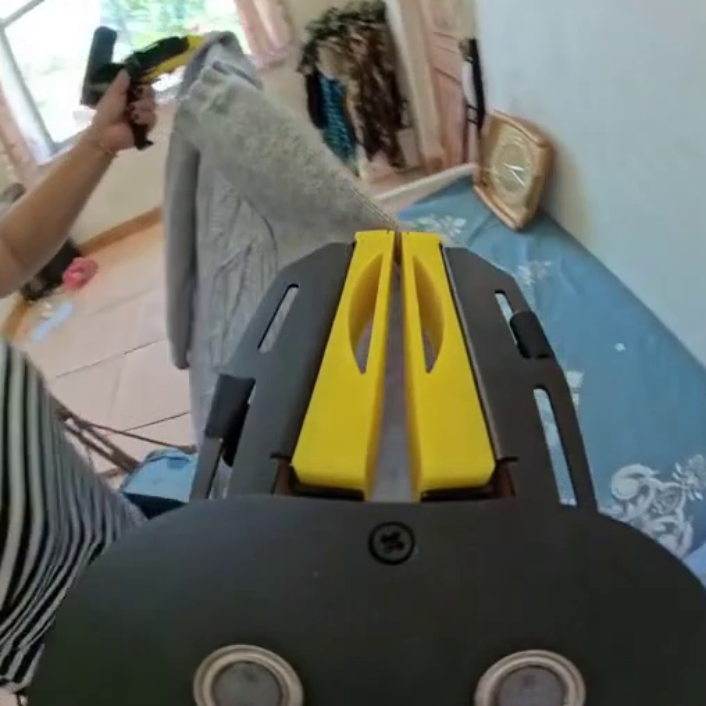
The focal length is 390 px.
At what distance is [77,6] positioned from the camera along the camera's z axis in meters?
1.81

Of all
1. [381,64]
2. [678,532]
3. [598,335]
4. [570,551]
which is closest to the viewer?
[570,551]

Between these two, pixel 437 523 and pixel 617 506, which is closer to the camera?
pixel 437 523

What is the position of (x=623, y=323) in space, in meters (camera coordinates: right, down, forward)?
(0.644, -0.037, 0.802)

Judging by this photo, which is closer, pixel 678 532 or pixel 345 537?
pixel 345 537

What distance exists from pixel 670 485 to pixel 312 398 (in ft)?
2.67

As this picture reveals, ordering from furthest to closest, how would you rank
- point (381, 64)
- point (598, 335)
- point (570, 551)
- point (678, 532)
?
point (381, 64)
point (598, 335)
point (678, 532)
point (570, 551)

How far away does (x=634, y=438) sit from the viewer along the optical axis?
0.66 meters

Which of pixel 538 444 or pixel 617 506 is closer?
pixel 538 444

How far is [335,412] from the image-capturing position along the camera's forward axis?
0.07 m

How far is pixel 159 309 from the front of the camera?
2511 millimetres

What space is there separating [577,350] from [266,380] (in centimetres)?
90.9

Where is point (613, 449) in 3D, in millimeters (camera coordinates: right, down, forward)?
(497, 219, 667)

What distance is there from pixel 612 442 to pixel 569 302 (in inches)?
15.27

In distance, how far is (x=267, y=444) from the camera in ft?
0.23

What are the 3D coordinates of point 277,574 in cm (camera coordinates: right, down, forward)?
(-1.1, 3.1, 5.1)

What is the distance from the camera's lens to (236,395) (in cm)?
7.7

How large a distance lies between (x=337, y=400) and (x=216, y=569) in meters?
0.04

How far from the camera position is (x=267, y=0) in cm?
198.9

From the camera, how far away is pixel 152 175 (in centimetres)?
281.4

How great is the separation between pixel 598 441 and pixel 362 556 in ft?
2.66

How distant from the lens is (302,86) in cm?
243.5

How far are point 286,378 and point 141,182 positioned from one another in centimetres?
356.4
